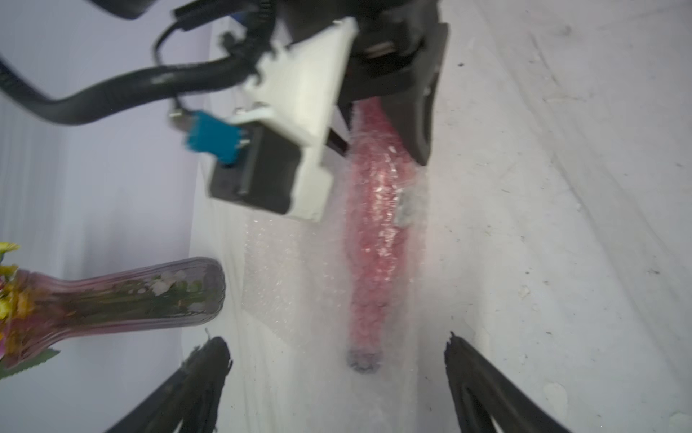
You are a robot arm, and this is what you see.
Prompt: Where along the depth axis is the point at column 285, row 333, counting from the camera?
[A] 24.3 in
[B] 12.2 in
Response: [B]

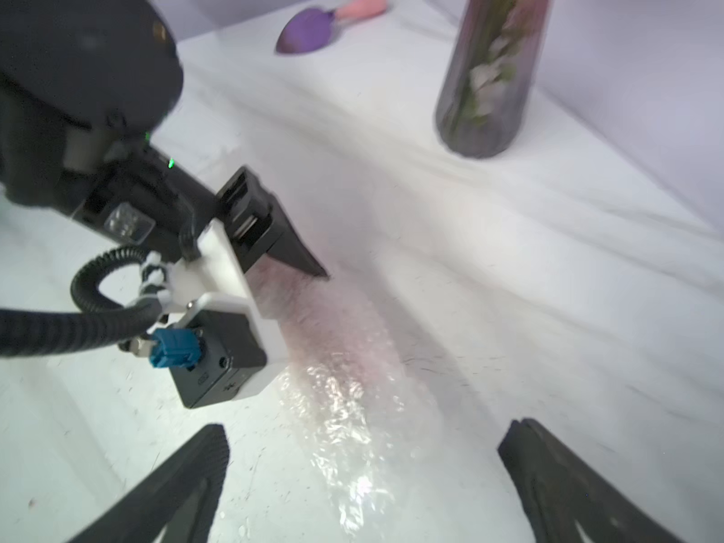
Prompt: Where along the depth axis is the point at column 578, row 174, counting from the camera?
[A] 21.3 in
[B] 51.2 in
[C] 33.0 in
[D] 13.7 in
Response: [D]

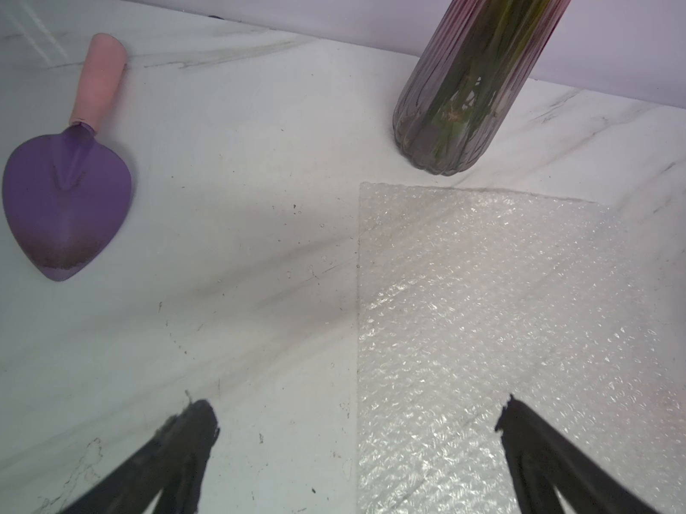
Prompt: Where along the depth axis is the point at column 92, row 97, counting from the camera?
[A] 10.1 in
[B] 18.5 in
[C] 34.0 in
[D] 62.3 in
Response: [A]

